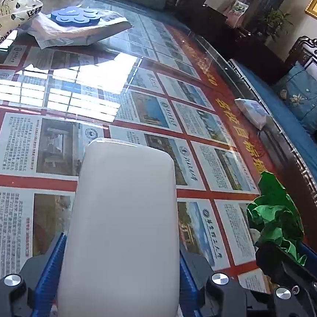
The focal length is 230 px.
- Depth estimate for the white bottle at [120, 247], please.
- Looking through the camera, the white bottle at [120, 247] is about 7.9 cm away.
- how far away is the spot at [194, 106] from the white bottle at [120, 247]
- The estimated distance from the spot at [194, 106] to the white bottle at [120, 247] is 30.6 cm.
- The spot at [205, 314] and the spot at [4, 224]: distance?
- The vector from the spot at [205, 314] to the spot at [4, 224] has a length of 12.8 cm.
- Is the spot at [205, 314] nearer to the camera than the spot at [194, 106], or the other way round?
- Of the spot at [194, 106] and the spot at [205, 314], the shallower in depth is the spot at [205, 314].
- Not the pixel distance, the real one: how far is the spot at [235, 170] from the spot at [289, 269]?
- The segment joining the spot at [235, 170] and the spot at [289, 269] has a length of 19.0 cm.
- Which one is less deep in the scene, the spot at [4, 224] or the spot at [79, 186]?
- Checking the spot at [4, 224] against the spot at [79, 186], the one with less depth is the spot at [79, 186].
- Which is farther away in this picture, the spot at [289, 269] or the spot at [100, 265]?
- Of the two, the spot at [289, 269] and the spot at [100, 265], the farther is the spot at [289, 269].
